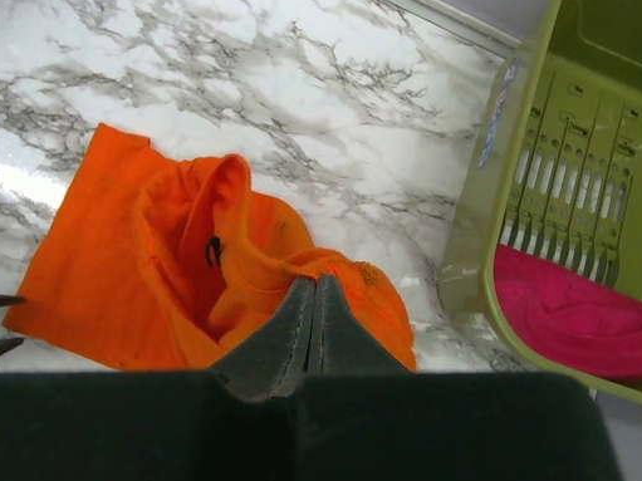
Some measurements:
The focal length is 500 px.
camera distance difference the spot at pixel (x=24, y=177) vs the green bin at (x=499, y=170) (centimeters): 9.7
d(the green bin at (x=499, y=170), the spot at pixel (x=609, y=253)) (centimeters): 24.8
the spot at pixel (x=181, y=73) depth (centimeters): 52.9
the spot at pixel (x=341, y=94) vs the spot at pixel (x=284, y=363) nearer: spot at pixel (x=284, y=363)
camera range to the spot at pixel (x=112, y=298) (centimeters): 48.4
